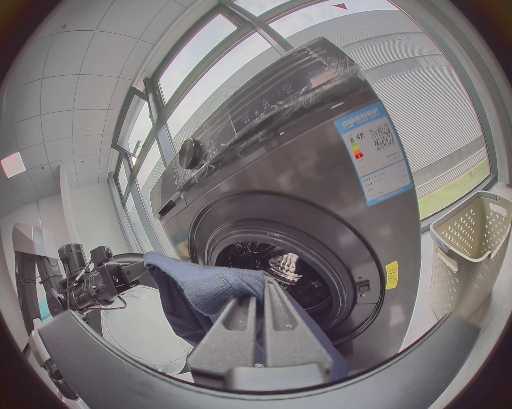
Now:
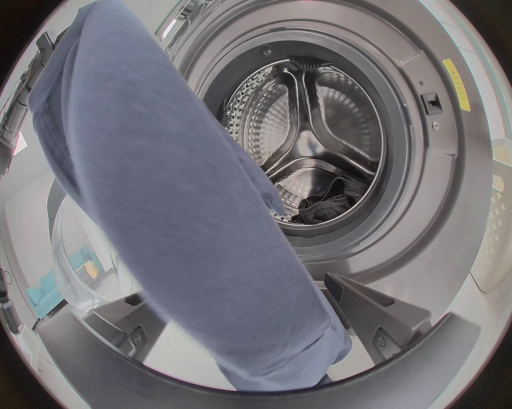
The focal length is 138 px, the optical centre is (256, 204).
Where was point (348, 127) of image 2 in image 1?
hidden
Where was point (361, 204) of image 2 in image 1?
[324, 304]
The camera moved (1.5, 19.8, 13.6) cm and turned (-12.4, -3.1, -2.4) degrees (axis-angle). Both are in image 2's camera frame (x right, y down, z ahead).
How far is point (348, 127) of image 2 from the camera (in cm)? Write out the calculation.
Match in image 1: hidden, so can't triangulate
Estimated depth ≈ 31.8 cm
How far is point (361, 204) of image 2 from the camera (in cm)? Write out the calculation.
Match in image 1: (324, 304)
Lens distortion: too large to triangulate
Estimated depth ≈ 18.2 cm
